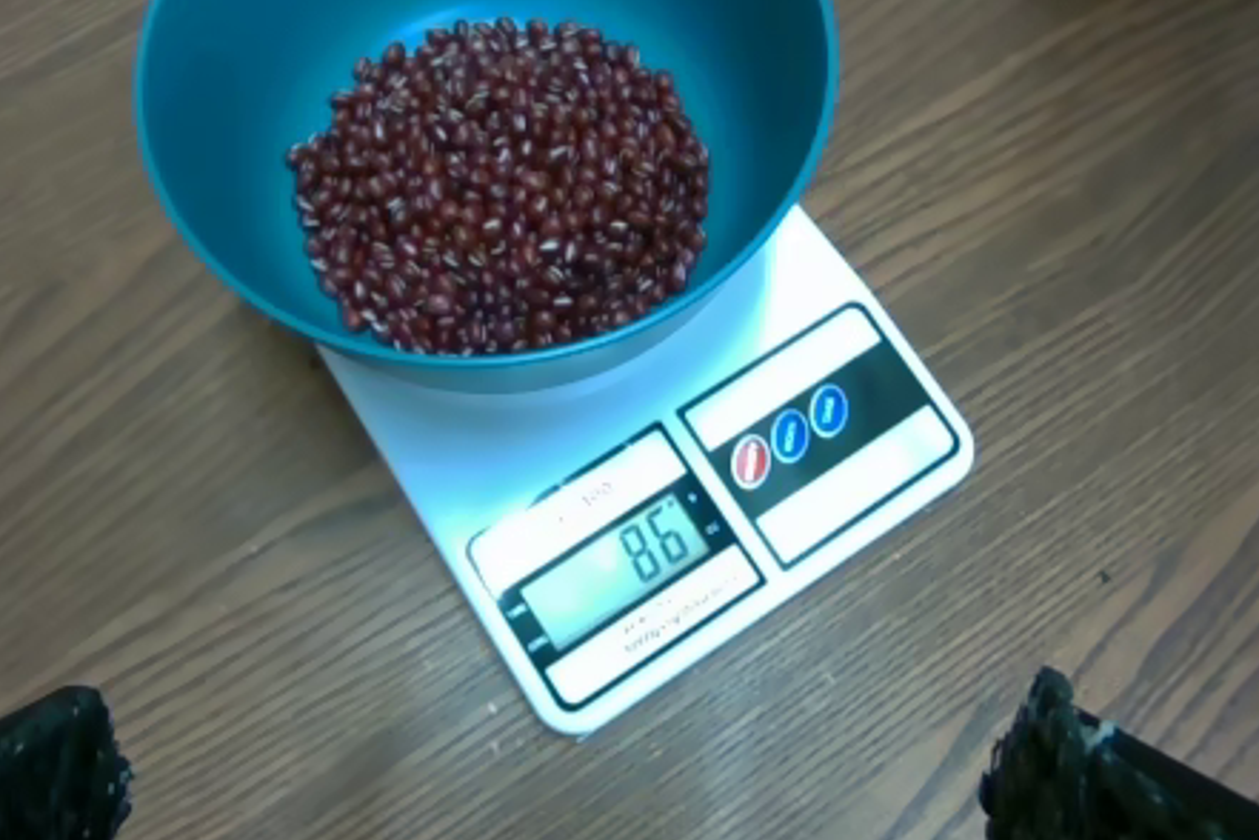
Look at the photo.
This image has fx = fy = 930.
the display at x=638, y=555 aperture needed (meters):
0.02
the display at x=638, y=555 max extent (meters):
0.05
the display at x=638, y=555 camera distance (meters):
0.26
